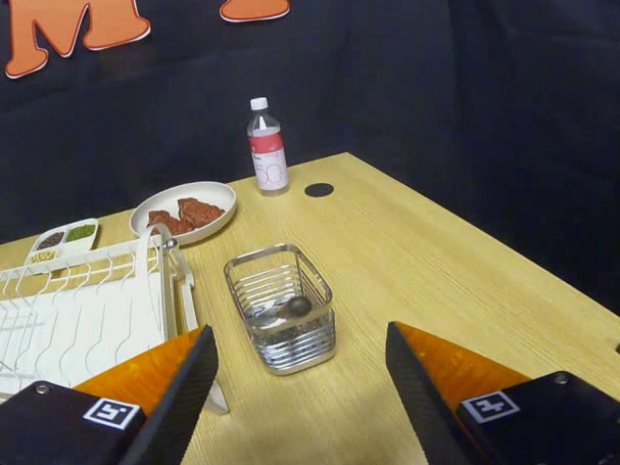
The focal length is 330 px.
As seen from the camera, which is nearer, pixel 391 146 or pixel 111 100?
pixel 111 100

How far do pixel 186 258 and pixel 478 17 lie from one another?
2.637ft

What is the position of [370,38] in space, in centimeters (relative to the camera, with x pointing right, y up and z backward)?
(14.3, 49.3, -62.3)

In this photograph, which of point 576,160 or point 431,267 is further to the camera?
point 576,160

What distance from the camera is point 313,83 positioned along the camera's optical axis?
660 mm

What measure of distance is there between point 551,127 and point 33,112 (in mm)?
1086

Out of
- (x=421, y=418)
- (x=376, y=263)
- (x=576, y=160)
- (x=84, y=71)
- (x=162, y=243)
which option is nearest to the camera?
(x=421, y=418)

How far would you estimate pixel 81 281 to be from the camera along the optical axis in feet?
1.233

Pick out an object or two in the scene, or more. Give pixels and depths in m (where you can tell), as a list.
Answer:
- basket [280, 308]
- wooden table [471, 274]: 0.352 m
- small divided dish [63, 237]: 0.490 m
- clear bottle [268, 147]
- dish rack [52, 320]: 0.308 m

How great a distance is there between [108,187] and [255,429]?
0.632 metres

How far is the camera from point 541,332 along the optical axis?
26.0 centimetres

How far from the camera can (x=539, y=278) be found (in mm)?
324

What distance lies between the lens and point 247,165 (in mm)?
713

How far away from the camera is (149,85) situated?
54.1 cm

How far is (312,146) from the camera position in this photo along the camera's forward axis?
0.748m

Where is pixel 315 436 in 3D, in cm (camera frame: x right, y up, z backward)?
(0.6, -18.1, -21.0)

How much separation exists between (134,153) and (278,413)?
61.5 centimetres

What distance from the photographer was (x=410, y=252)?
0.401 m
